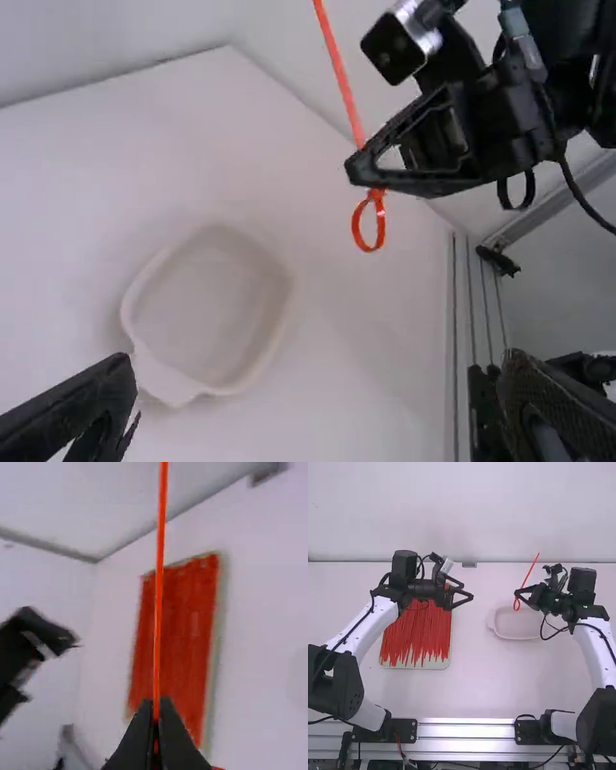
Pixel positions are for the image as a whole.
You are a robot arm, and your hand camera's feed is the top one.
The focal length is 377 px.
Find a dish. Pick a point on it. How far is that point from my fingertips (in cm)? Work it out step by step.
Where the fingertips would meet: at (317, 371), depth ≈ 9.5 cm
Dish: at (130, 308), depth ≈ 32.0 cm
Forward = object depth − fingertip depth = 32.0 − 9.5 = 22.5 cm
Right of the fingertips ≈ -16.0 cm
Down from the fingertips ≈ 2.9 cm
Distance = √(forward² + right² + down²) = √(22.5² + (-16.0)² + 2.9²) = 27.8 cm
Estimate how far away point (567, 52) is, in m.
0.242
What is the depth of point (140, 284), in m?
0.340
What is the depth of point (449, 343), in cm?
61.8
